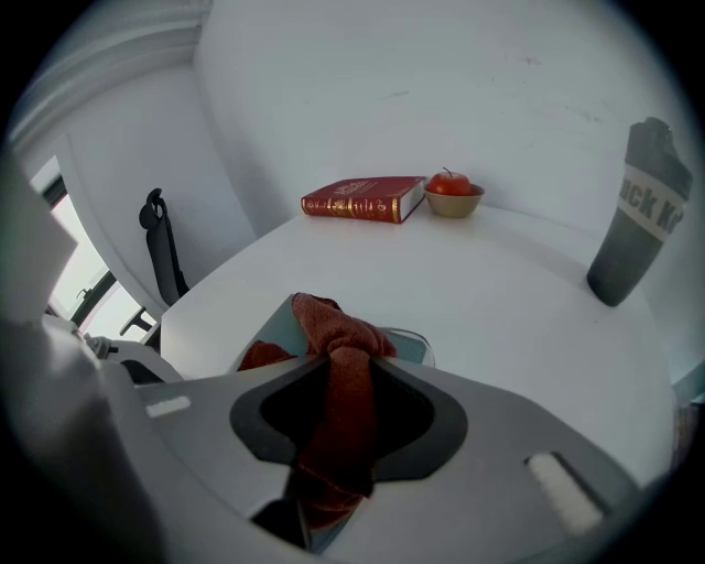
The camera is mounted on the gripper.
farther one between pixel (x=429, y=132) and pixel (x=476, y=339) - Pixel (x=429, y=132).
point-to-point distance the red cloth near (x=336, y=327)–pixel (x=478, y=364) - 117 mm.
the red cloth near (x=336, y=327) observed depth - 108 mm.
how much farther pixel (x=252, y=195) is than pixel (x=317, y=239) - 609 mm.
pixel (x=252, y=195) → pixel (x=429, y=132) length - 1060 mm.
